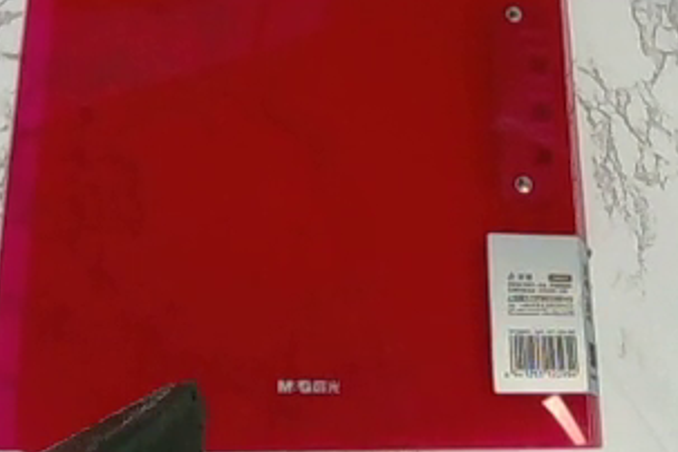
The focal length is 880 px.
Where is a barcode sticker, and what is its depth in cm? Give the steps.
Location: (544, 354)
Edge pixels: (538, 236), (544, 393)
Span in pixels = √((544 - 538)² + (393 - 236)²) = 157 px
Real span ≈ 7.0 cm
Distance = focal length × real span / span in pixels = 880 × 7.0 / 157 = 39.2 cm
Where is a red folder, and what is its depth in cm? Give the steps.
Location: (296, 92)
Edge pixels: (19, 101), (569, 101)
Span in pixels = 569 - 19 = 550 px
Real span ≈ 23.7 cm
Distance = focal length × real span / span in pixels = 880 × 23.7 / 550 = 37.9 cm
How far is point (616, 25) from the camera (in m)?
0.450
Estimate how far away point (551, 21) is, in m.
0.426
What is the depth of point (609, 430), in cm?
39.0
